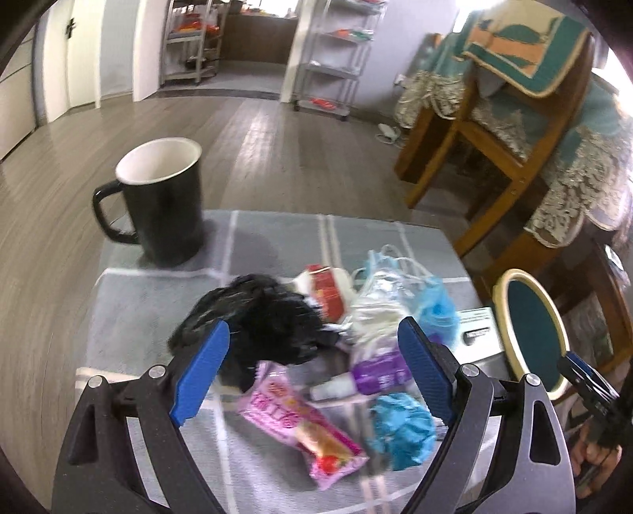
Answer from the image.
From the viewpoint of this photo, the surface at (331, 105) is 132.8 cm away.
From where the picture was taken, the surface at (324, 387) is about 18.8 cm away.
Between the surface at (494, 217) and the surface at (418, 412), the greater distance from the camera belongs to the surface at (494, 217).
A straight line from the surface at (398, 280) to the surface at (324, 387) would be 12.7 cm long.
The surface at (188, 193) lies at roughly 18.8 cm from the camera.
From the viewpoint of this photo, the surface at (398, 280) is 23.8 cm away.
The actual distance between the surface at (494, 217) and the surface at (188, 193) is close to 65.5 cm.
